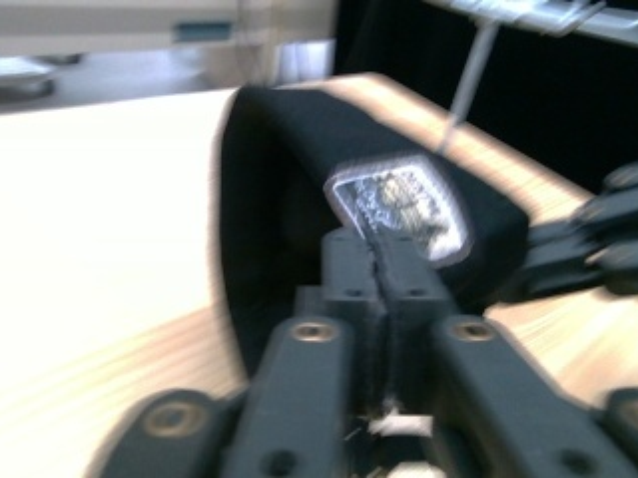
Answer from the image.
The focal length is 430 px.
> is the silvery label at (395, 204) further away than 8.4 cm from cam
Yes
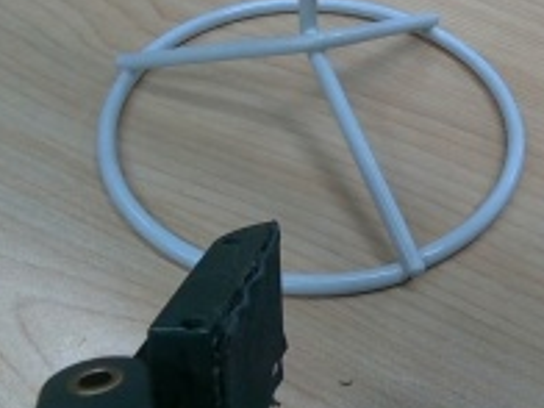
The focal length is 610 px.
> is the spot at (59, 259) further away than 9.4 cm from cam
Yes
